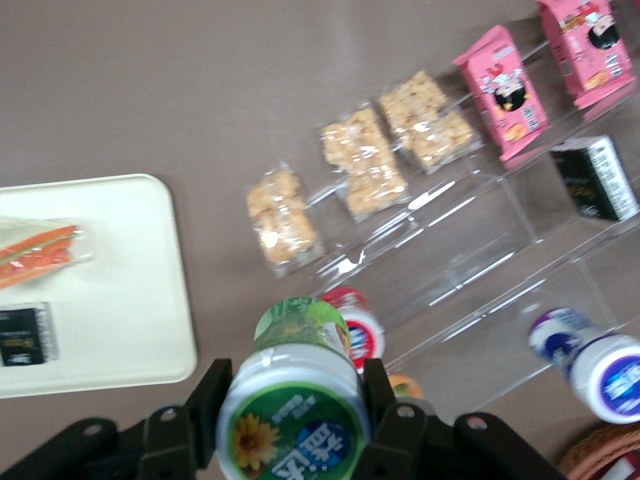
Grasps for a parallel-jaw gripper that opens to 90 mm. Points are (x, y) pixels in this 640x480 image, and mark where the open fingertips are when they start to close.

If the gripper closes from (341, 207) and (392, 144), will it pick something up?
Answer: Yes

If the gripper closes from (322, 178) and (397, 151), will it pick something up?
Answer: No

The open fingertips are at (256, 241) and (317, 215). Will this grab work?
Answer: Yes

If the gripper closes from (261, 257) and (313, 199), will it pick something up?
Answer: Yes

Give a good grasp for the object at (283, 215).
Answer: [[249, 231], [316, 204]]

